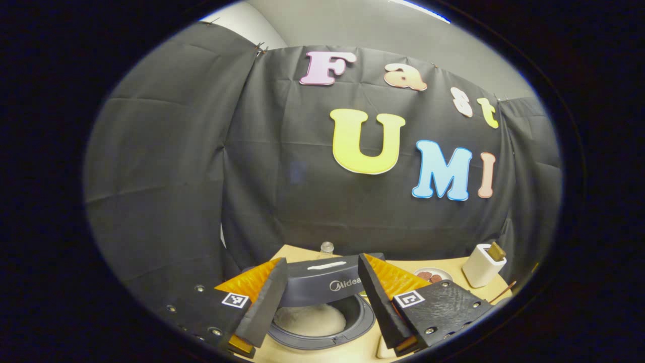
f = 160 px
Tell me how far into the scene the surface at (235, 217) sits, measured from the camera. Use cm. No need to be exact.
Around 75 cm
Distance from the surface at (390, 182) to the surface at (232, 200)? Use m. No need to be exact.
Around 0.78 m
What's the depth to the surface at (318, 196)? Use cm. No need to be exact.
Around 71 cm
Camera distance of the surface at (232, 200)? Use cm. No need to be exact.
Around 74 cm
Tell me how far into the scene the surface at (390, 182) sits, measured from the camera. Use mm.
Around 678 mm
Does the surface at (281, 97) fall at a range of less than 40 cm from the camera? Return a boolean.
False
